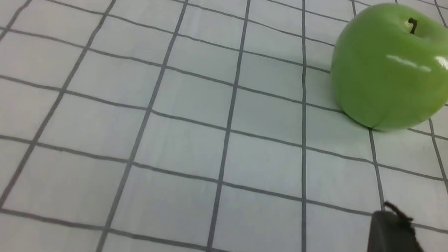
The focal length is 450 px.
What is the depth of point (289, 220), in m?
0.24
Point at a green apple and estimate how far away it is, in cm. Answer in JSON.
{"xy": [395, 66], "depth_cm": 26.3}
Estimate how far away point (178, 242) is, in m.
0.22
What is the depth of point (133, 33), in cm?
30.9
